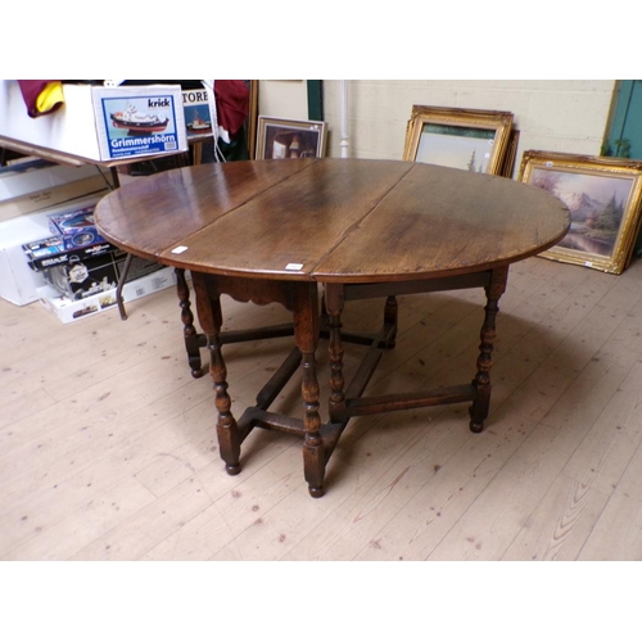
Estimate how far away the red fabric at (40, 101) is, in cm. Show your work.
Edges: (22, 96), (64, 96)
Physical size ~ 18.6 cm
Apparent size = 64 - 22 = 42 px
Focal length ~ 530 px
Distance from the camera = focal length * physical size / apparent size = 530 * 18.6 / 42 = 234.7 cm
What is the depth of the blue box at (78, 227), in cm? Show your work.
Edges: (50, 222), (94, 209)
Physical size ~ 22.8 cm
Apparent size = sqrt((94 - 50)**2 + (222 - 209)**2) = 46 px
Distance from the camera = focal length * physical size / apparent size = 530 * 22.8 / 46 = 262.7 cm
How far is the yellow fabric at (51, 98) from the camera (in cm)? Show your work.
Edges: (49, 82), (49, 113)
Physical size ~ 13.7 cm
Apparent size = 113 - 82 = 31 px
Distance from the camera = focal length * physical size / apparent size = 530 * 13.7 / 31 = 234.2 cm
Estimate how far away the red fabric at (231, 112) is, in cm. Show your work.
Edges: (230, 79), (231, 137)
Physical size ~ 37.0 cm
Apparent size = sqrt((231 - 230)**2 + (137 - 79)**2) = 58 px
Distance from the camera = focal length * physical size / apparent size = 530 * 37.0 / 58 = 338.1 cm
